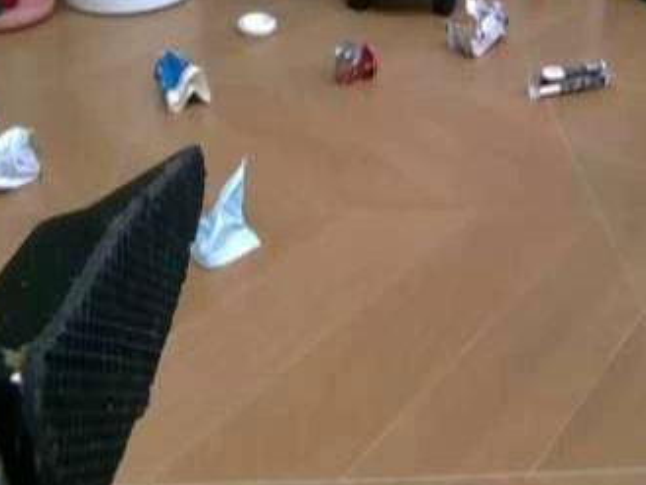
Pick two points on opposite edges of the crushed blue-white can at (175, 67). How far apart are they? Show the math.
Actual span ≈ 10.3 cm
Endpoints: (168, 49), (189, 100)
Span in pixels = √((189 - 168)² + (100 - 49)²) = 55 px
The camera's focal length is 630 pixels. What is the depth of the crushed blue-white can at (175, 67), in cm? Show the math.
Distance from the camera = focal length × actual span / span in pixels = 630 × 10.3 / 55 = 118.0 cm
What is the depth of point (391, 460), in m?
0.67
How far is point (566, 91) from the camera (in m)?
1.33
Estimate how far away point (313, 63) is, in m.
1.41
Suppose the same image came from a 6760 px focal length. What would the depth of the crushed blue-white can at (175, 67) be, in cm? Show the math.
Distance from the camera = focal length × actual span / span in pixels = 6760 × 10.3 / 55 = 1266.0 cm
